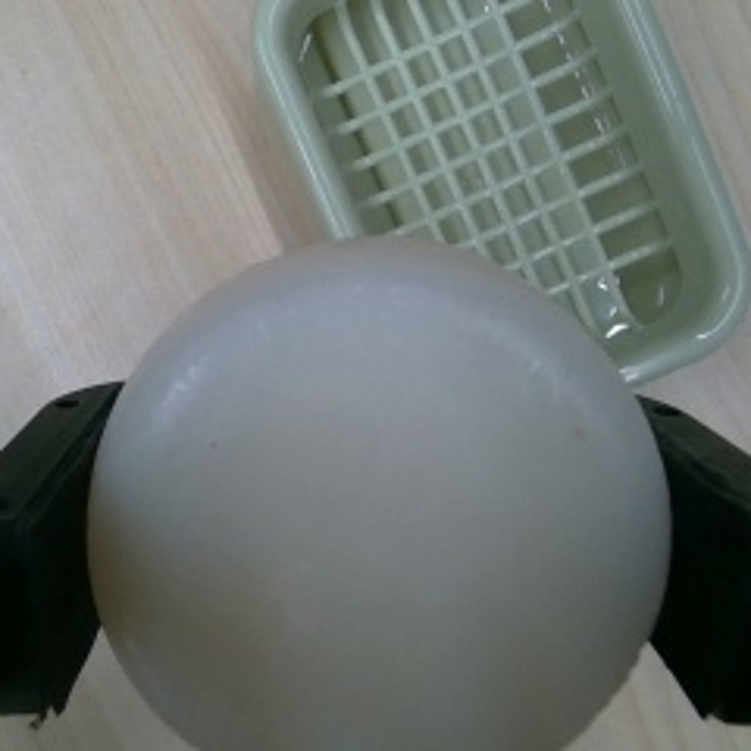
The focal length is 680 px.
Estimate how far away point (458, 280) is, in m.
0.07
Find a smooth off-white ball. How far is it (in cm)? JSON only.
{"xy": [377, 499], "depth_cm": 6.8}
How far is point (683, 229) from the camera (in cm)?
16.5
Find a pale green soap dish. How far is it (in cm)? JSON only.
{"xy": [514, 161], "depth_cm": 17.2}
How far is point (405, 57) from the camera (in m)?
0.17
